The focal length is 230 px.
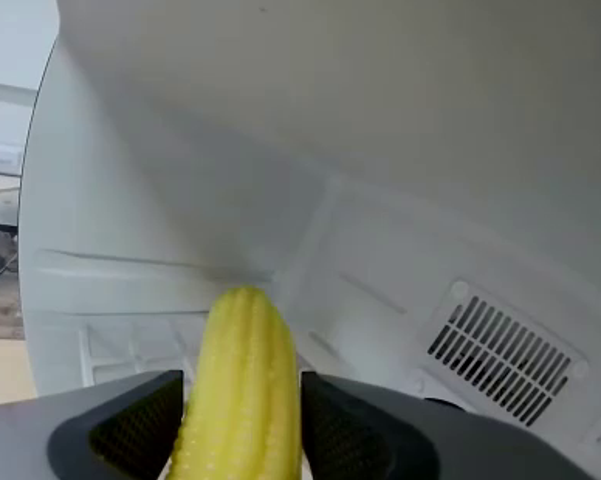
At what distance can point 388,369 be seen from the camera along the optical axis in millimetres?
157

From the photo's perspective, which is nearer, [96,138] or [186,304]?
[96,138]

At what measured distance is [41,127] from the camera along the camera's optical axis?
0.189 ft

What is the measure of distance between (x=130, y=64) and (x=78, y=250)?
3.68 inches

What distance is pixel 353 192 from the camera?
18.7cm

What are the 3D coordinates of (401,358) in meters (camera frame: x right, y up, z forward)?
(0.075, -0.081, 0.154)

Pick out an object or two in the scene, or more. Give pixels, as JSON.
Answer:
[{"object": "yellow corn", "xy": [234, 466]}]

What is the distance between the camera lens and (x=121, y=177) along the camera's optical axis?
8.9cm

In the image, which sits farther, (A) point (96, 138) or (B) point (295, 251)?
(B) point (295, 251)

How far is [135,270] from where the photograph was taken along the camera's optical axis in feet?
0.362

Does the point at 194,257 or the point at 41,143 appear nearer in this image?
the point at 41,143

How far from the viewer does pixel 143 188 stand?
0.098 metres

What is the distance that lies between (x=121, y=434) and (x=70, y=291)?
9.3cm

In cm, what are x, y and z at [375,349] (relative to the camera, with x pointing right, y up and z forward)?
(5.8, -7.9, 16.6)

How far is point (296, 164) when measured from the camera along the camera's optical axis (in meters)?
0.156

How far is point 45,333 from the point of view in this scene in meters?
0.080

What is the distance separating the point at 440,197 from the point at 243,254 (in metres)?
0.140

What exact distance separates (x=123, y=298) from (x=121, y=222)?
0.049m
